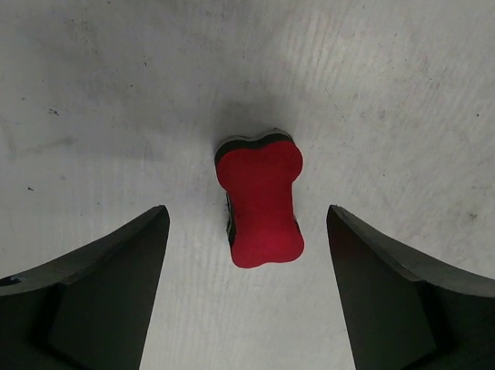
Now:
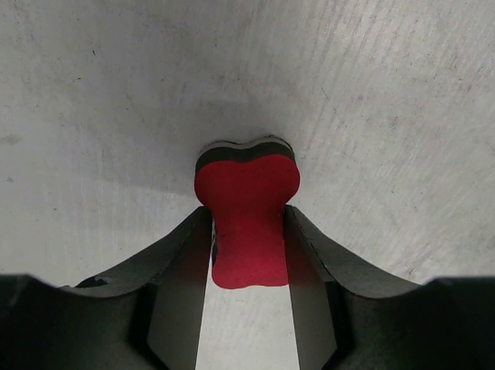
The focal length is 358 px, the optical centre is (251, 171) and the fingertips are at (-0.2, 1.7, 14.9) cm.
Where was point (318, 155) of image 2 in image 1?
[323, 145]
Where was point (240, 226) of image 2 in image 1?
[254, 207]
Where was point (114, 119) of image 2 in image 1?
[158, 119]
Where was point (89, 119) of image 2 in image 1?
[136, 120]
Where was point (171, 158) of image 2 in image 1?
[203, 151]
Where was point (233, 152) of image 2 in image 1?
[247, 144]
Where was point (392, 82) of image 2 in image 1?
[380, 83]
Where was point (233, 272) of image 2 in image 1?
[249, 251]
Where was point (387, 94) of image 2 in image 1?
[376, 92]
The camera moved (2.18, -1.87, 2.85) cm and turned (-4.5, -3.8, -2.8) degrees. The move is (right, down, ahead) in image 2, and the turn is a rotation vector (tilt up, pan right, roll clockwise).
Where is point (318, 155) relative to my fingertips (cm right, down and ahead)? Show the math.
Match in image 1: (323, 145)
Lens distortion: small
With the camera's turn undone = (323, 145) rotated by (4.5, 3.8, 2.8) degrees = (351, 120)
Disparity in y = 120 - 155 = -35 px
Pixels from centre = 120 - 171 = -51 px
Depth = (focal length * move down - pixels from centre * move ahead) / disparity = (358 * (-1.87) - (-51) * 2.85) / (-35) = (-669.46 - (-145.35)) / (-35) = -524.11 / (-35) = 15.0 cm
Right of the camera = (x - centre x) * depth / focal length = (318 - 251) * 15.0 / 358 = 2.8 cm
Down from the camera = (y - centre y) * depth / focal length = (155 - 171) * 15.0 / 358 = -0.7 cm
Offset = (right, down, depth) - fingertips = (2.8, -0.7, 15.0) - (-0.2, 1.7, 14.9) = (3.0, -2.4, 0.1) cm
Would closing now pinch that exact spot? no
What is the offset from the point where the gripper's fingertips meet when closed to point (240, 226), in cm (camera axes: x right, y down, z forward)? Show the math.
Match in image 1: (254, 207)
Lens distortion: small
With the camera's turn undone = (254, 207) rotated by (4.5, 3.8, 2.8) degrees = (277, 180)
Disparity in y = 180 - 226 = -46 px
Pixels from centre = 180 - 171 = 9 px
Depth = (focal length * move down - pixels from centre * move ahead) / disparity = (358 * (-1.87) - 9 * 2.85) / (-46) = (-669.46 - 25.65) / (-46) = -695.11 / (-46) = 15.1 cm
Right of the camera = (x - centre x) * depth / focal length = (240 - 251) * 15.1 / 358 = -0.5 cm
Down from the camera = (y - centre y) * depth / focal length = (226 - 171) * 15.1 / 358 = 2.3 cm
Offset = (right, down, depth) - fingertips = (-0.5, 2.3, 15.1) - (-0.2, 1.7, 14.9) = (-0.3, 0.6, 0.2) cm
Would closing now pinch that exact spot? yes
